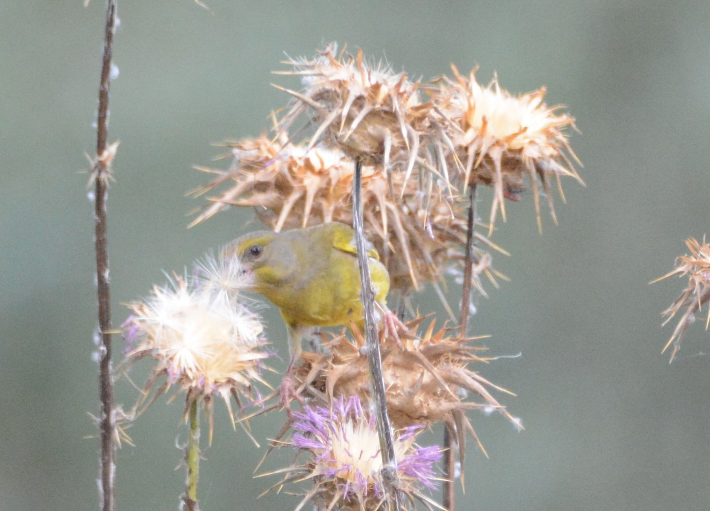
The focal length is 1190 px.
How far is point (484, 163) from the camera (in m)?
0.413
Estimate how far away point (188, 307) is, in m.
0.389
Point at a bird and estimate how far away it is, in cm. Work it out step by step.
Position in the image: (309, 281)
Edges: (241, 236), (394, 333)
Size in the image = sqrt((394 - 241)^2 + (333 - 236)^2) = 181 px
True size: about 7.1 cm
Distance from the camera = focal length * true size / size in the image = 1190 * 7.1 / 181 = 46.7 cm
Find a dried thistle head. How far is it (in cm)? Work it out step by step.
Position in the image: (326, 198)
Edges: (203, 170), (503, 251)
Size in the image = sqrt((503 - 203)^2 + (251 - 170)^2) = 311 px
True size: about 11.3 cm
Distance from the camera = focal length * true size / size in the image = 1190 * 11.3 / 311 = 43.2 cm
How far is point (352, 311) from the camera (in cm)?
47.8
